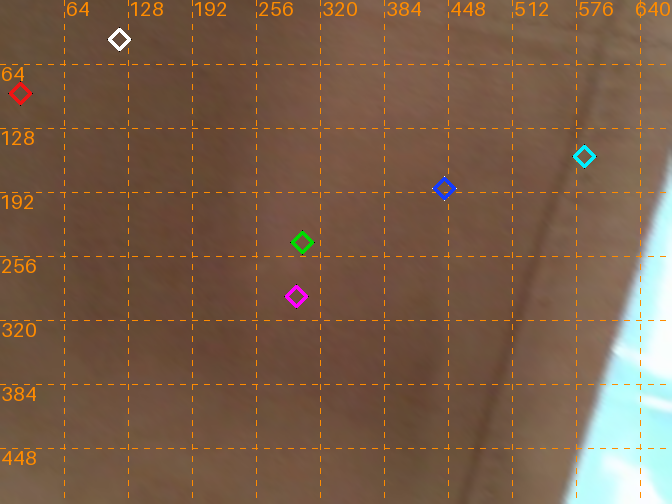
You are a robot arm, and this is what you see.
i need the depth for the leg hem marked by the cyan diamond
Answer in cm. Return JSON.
{"value_cm": 10.4}

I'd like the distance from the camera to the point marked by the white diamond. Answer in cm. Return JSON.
{"value_cm": 10.9}

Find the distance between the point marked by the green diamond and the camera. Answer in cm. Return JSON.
{"value_cm": 11.0}

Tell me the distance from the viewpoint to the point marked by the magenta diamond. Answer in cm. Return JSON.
{"value_cm": 11.2}

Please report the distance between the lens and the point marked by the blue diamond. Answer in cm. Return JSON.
{"value_cm": 10.6}

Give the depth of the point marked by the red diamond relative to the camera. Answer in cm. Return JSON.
{"value_cm": 11.2}

